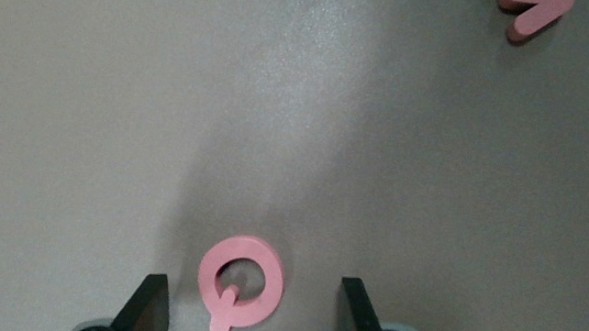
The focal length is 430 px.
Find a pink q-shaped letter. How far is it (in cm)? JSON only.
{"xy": [229, 311], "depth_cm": 15.8}
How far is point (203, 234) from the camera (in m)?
0.17
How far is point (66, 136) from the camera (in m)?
0.18
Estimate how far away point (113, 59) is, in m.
0.18
